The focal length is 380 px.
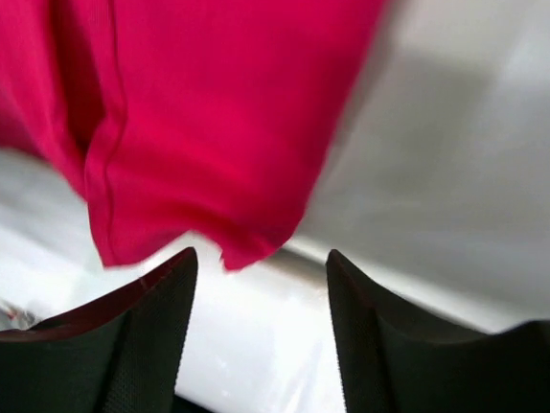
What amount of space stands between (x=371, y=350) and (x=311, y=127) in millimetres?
76

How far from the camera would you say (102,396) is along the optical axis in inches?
2.73

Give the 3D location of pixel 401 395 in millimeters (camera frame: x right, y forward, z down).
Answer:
(20, 60, 30)

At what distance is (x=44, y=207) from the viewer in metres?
0.26

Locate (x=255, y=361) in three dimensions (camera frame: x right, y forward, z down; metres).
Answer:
(-0.018, 0.346, 0.143)

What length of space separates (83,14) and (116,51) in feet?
0.05

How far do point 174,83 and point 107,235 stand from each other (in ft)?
0.28

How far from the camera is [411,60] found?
0.10 metres

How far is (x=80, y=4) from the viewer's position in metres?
0.12

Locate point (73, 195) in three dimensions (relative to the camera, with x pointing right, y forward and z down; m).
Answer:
(-0.124, 0.230, -0.007)

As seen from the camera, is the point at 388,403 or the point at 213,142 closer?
the point at 388,403

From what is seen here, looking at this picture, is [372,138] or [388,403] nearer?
[388,403]

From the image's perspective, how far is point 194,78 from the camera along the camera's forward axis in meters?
0.13

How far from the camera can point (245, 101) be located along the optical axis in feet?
0.43

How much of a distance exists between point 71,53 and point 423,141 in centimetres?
12.9

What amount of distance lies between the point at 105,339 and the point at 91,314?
0.01 m

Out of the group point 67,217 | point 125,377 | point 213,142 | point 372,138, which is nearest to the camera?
point 125,377

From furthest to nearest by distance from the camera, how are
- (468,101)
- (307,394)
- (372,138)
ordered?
(307,394)
(372,138)
(468,101)

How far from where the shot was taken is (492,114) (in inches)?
4.10

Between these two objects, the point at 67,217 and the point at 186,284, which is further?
the point at 67,217

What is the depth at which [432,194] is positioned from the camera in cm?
13.3

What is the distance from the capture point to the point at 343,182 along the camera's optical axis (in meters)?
0.14

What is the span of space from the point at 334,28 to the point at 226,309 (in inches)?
8.53
